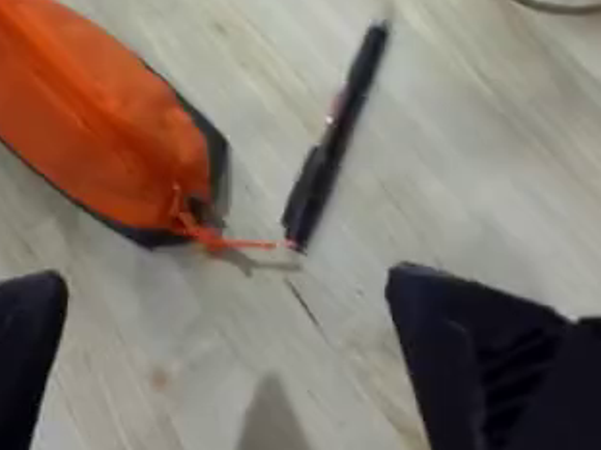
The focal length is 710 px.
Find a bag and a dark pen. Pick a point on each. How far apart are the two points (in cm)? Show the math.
Bag: at (66, 95), depth ≈ 33.2 cm
Dark pen: at (315, 184), depth ≈ 36.7 cm
Offset across the image ≈ 12.8 cm
Depth offset = 36.7 − 33.2 = 3.5 cm
Total distance = √(offset across the image² + depth offset²) = √(12.8² + 3.5²) = 13.3 cm
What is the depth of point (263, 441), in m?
0.34
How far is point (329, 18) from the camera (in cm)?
40.4
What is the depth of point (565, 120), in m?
0.35
